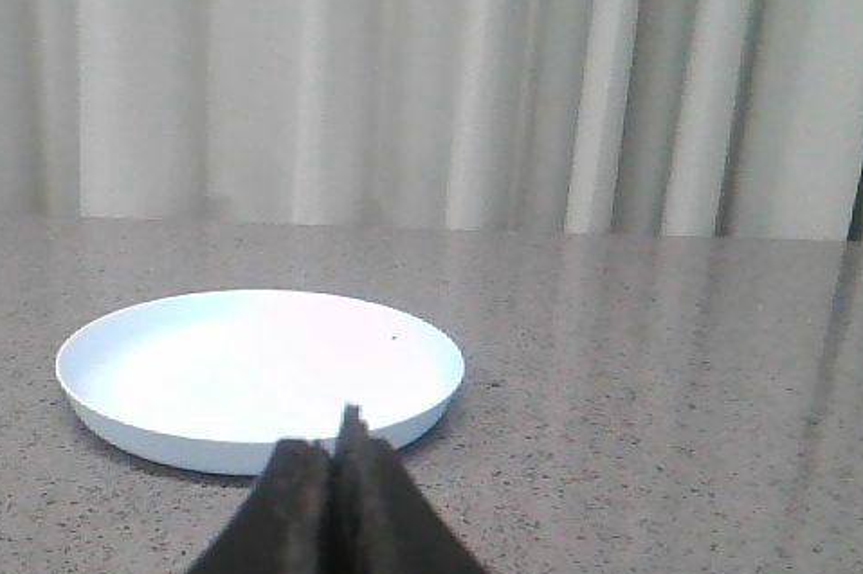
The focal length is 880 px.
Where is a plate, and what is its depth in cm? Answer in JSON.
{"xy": [197, 380], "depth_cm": 42.4}
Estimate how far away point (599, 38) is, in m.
0.721
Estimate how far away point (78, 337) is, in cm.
41.7
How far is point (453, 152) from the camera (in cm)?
74.8
